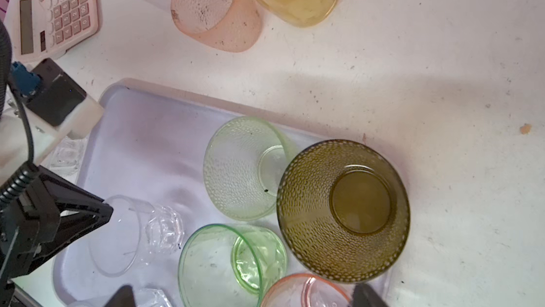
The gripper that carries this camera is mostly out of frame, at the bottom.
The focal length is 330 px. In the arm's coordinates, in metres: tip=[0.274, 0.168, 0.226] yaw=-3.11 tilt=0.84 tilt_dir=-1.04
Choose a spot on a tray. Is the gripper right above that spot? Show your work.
Tray: at (147, 142)
Spot straight below the gripper: (345, 241)
Gap right in the picture ~ -0.233 m
Gap up in the picture ~ 0.095 m
Picture right, in the arm's axes = (cos(yaw), sin(yaw)) = (cos(-3.11), sin(-3.11)) = (-1.000, -0.032)
Picture up, in the arm's axes = (-sin(yaw), cos(yaw)) = (0.032, -1.000)
Move = gap right * picture right + gap up * picture up = -0.233 * (-1.000, -0.032) + 0.095 * (0.032, -1.000) = (0.236, -0.088) m
Target = tip + move = (0.274, 0.168) + (0.236, -0.088) = (0.510, 0.080) m
Distance to move = sqrt(0.236**2 + (-0.088)**2) = 0.252 m
Lined up (within 0.02 m)? 0.252 >= 0.02, so no
